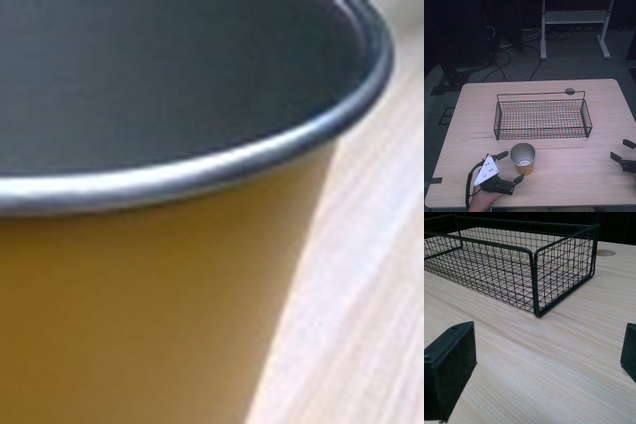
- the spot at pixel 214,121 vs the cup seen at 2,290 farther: the spot at pixel 214,121
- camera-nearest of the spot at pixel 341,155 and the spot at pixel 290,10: the spot at pixel 290,10
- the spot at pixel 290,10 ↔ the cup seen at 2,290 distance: 65 mm
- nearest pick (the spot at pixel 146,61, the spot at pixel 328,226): the spot at pixel 146,61
